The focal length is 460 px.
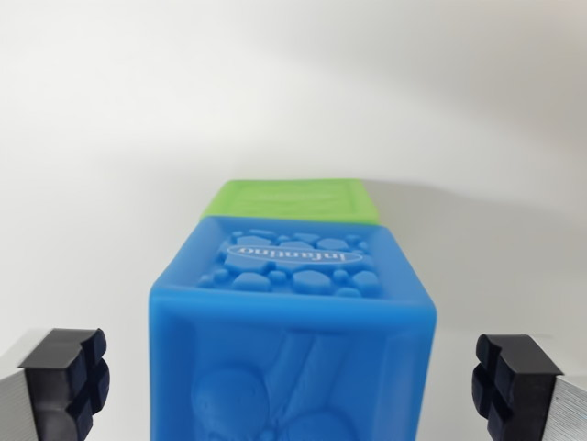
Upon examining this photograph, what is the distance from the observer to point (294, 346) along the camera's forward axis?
8.9 centimetres

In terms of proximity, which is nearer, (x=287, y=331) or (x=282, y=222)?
(x=287, y=331)

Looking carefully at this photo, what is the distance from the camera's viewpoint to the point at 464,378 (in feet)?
0.685

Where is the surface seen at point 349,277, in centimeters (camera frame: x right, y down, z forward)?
(1.1, 1.2, 10.1)

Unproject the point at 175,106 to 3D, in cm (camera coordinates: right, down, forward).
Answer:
(-4.7, -4.4, 17.6)

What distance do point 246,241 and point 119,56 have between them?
0.098 m

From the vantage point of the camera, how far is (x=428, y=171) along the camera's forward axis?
183 millimetres

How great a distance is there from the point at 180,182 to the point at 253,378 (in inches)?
4.36

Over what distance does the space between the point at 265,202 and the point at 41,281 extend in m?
0.109

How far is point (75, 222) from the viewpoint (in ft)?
0.618

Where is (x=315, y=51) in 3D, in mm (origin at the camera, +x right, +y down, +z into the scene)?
(6, -62, 171)

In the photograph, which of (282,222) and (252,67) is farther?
(252,67)

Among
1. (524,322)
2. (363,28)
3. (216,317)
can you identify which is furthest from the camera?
(524,322)

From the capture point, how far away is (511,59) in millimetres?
171

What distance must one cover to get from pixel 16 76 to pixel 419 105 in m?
0.150

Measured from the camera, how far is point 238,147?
180 millimetres

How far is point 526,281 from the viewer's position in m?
0.196

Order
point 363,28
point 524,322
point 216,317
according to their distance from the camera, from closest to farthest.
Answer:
1. point 216,317
2. point 363,28
3. point 524,322

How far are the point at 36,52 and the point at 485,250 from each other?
189 millimetres

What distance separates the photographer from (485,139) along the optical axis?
18.0 cm

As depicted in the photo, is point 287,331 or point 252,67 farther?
point 252,67

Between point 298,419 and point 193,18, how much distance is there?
0.458 ft

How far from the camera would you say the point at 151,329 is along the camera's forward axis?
0.086 m
